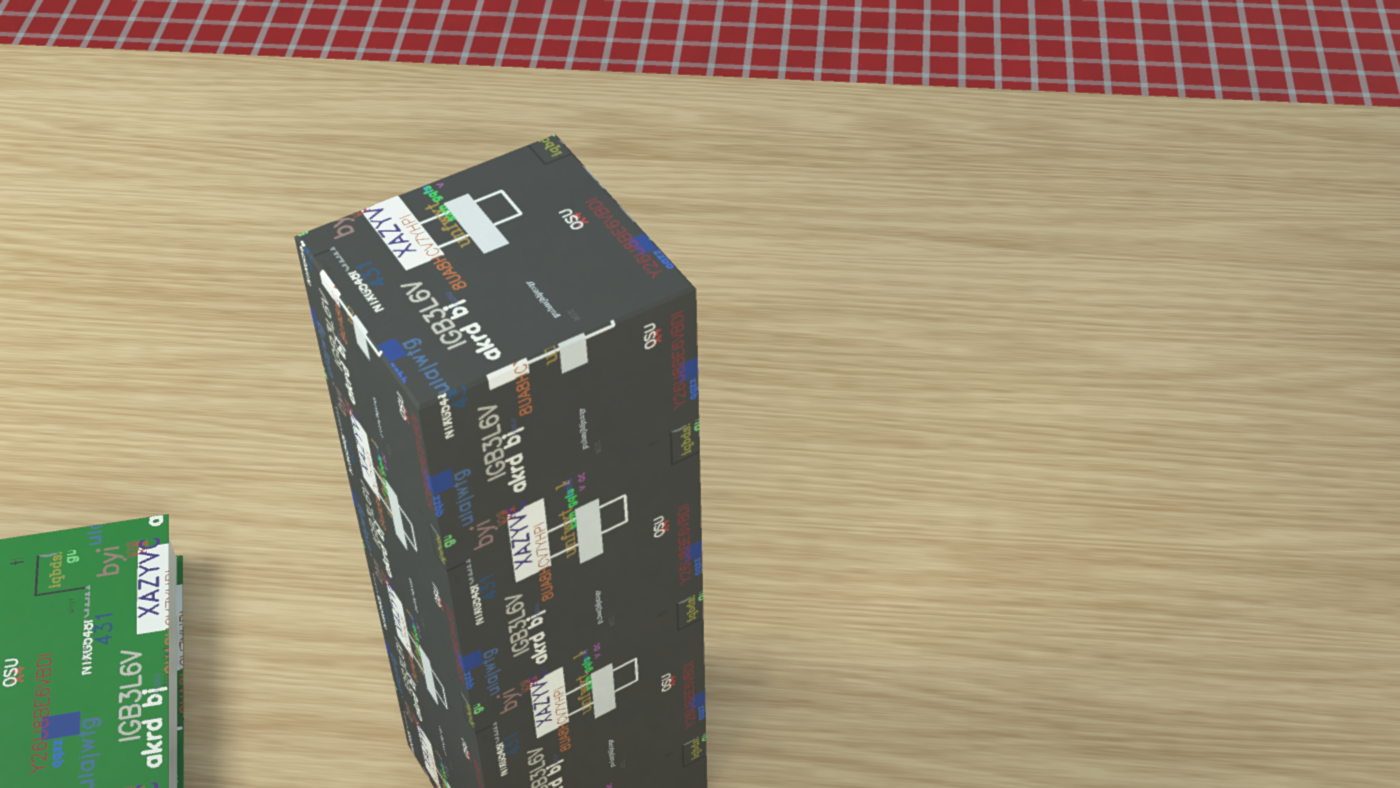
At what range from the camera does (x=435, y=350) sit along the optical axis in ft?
1.44

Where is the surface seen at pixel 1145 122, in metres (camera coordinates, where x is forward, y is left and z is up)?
(0.848, -0.196, 0.120)

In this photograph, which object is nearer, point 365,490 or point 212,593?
point 365,490

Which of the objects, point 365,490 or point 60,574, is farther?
point 60,574

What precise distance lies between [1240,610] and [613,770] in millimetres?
234

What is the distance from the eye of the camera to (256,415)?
2.409ft

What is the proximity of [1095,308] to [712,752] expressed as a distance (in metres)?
0.26

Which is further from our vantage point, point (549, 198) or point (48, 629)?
point (48, 629)

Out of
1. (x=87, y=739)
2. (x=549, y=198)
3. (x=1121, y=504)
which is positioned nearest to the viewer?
(x=549, y=198)

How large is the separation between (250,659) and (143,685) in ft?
0.14

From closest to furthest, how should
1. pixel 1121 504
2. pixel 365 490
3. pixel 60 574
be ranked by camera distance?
pixel 365 490, pixel 60 574, pixel 1121 504

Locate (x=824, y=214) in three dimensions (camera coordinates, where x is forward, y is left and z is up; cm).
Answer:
(80.9, -5.2, 7.5)

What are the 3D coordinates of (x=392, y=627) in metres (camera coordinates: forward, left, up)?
(0.567, 0.091, -0.069)

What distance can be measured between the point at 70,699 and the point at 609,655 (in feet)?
0.65

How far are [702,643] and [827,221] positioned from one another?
0.29 metres

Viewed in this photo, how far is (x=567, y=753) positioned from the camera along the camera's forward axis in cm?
55.3

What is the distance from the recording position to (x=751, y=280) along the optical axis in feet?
2.57

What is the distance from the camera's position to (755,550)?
2.248 feet

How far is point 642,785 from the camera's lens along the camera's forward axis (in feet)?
1.93

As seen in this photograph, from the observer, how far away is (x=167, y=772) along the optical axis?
598mm

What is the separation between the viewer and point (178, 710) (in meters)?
0.64

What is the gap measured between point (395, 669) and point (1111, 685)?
0.24m

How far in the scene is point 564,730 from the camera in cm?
54.5
